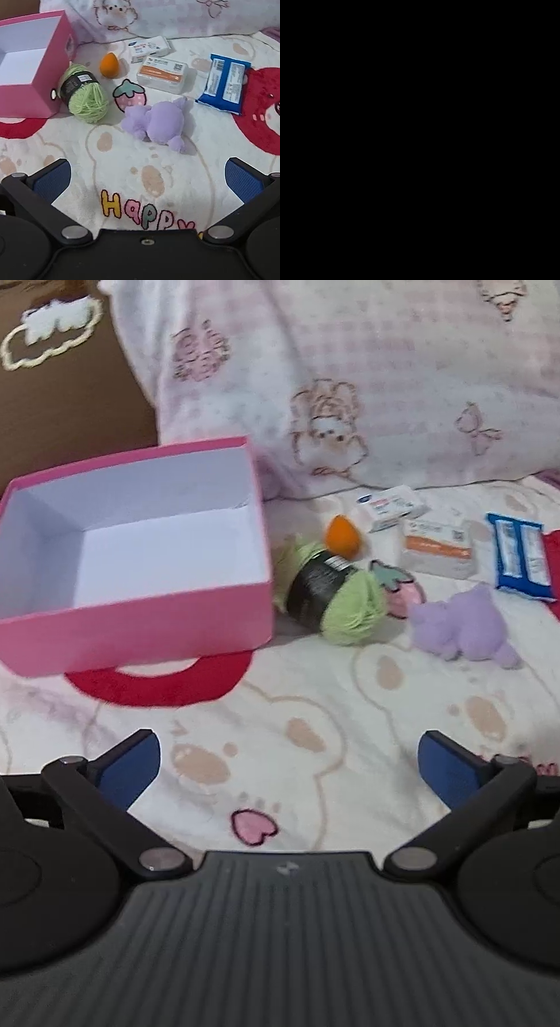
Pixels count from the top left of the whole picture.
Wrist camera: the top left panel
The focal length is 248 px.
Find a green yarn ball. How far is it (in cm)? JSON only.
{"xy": [86, 96], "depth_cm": 39.3}
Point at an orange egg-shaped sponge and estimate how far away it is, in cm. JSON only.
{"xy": [109, 64], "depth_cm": 47.8}
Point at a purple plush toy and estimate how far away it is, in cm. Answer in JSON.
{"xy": [162, 124], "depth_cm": 38.6}
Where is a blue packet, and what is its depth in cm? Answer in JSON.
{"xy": [225, 82], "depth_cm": 43.6}
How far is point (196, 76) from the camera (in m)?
0.47
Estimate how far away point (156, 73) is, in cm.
45.4
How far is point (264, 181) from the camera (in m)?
0.09
